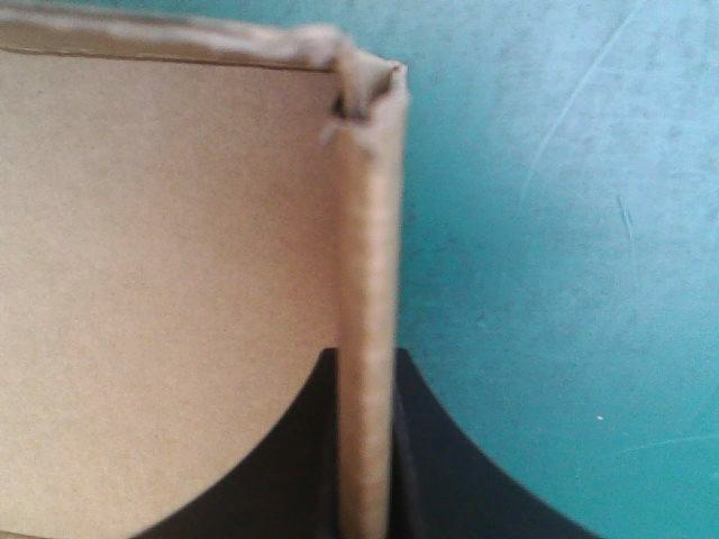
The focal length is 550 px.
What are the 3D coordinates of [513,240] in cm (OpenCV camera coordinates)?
(4.2, -0.1, 15.1)

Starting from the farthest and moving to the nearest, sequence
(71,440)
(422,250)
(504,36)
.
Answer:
(71,440)
(422,250)
(504,36)

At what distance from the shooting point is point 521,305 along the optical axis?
156 millimetres

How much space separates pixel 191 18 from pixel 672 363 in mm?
159

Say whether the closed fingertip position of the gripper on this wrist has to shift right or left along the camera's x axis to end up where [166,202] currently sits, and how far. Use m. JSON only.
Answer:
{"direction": "left", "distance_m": 0.054}

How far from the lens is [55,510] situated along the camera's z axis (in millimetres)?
188

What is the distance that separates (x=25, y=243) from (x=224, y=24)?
85mm

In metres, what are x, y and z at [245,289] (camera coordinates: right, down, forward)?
(-0.033, 0.013, 0.160)

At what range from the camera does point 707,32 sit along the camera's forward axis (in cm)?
12.9

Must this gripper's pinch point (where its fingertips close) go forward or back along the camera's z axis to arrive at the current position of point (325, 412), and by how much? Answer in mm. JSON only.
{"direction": "back", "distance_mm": 32}

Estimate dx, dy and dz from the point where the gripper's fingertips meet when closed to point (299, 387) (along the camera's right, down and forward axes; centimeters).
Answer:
(-1.9, 1.2, 4.6)

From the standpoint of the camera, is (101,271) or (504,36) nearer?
(504,36)

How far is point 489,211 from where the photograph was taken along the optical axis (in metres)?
0.149

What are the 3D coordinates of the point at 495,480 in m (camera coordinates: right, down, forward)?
(0.018, 0.031, 0.073)

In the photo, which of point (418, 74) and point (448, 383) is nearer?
point (418, 74)

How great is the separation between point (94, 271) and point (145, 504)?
0.081m

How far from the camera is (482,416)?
6.65 inches

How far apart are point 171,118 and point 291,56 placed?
0.036 m

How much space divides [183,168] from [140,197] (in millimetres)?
15

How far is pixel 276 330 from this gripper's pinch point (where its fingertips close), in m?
0.049

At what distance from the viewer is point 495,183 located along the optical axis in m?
0.147

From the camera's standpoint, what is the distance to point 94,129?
0.151 meters

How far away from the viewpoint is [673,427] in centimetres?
16.1

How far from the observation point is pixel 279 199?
15.2 centimetres

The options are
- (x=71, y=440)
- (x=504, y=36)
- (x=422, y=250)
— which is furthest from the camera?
(x=71, y=440)

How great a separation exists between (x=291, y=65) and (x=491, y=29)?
0.050m

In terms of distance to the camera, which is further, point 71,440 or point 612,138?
point 71,440
